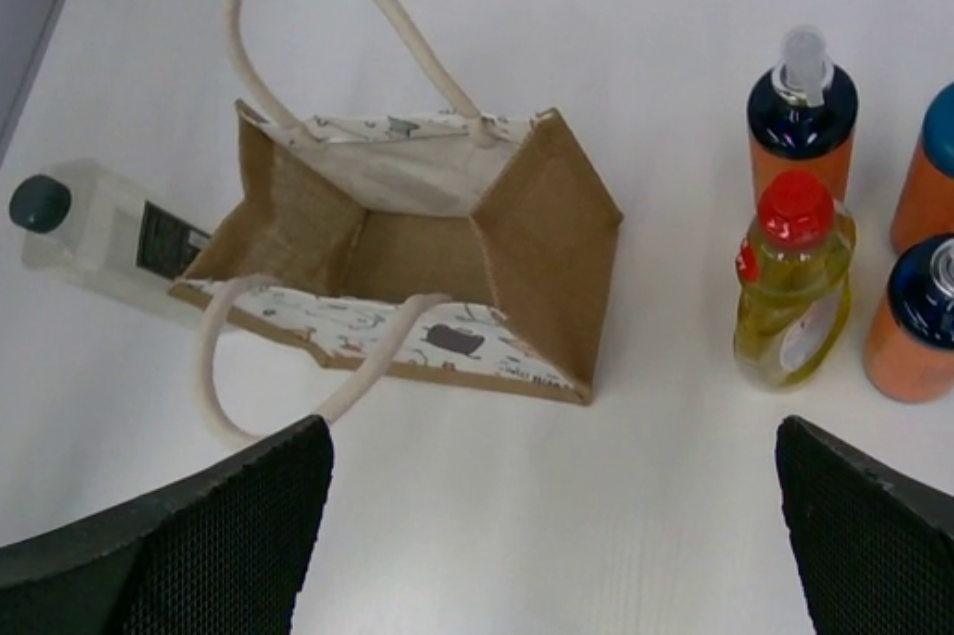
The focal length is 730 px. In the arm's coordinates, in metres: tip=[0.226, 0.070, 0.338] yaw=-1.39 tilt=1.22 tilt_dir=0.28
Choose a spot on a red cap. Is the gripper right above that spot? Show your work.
Red cap: pixel (797, 210)
Spot straight below the gripper: (704, 527)
Gap right in the image ~ 0.061 m
Gap up in the image ~ 0.104 m
Image right, in the arm's axes = (cos(yaw), sin(yaw)) = (cos(-1.39), sin(-1.39)) = (0.180, -0.984)
Image up, in the arm's axes = (-sin(yaw), cos(yaw)) = (0.984, 0.180)
Move = gap right * image right + gap up * image up = 0.061 * (0.180, -0.984) + 0.104 * (0.984, 0.180) = (0.113, -0.041) m
New position = tip + move = (0.226, 0.070) + (0.113, -0.041) = (0.339, 0.029) m
Length of the move = sqrt(0.113**2 + (-0.041)**2) = 0.120 m
Lined up (within 0.02 m)? 0.120 >= 0.02, so no
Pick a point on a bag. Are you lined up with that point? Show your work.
Bag: pixel (480, 210)
Spot straight below the gripper: (704, 527)
Gap right in the image ~ -0.091 m
Gap up in the image ~ 0.152 m
Image right, in the arm's axes = (cos(yaw), sin(yaw)) = (cos(-1.39), sin(-1.39)) = (0.180, -0.984)
Image up, in the arm's axes = (-sin(yaw), cos(yaw)) = (0.984, 0.180)
Move = gap right * image right + gap up * image up = -0.091 * (0.180, -0.984) + 0.152 * (0.984, 0.180) = (0.133, 0.117) m
New position = tip + move = (0.226, 0.070) + (0.133, 0.117) = (0.359, 0.187) m
Length of the move = sqrt(0.133**2 + 0.117**2) = 0.177 m
Lined up (within 0.02 m)? 0.177 >= 0.02, so no
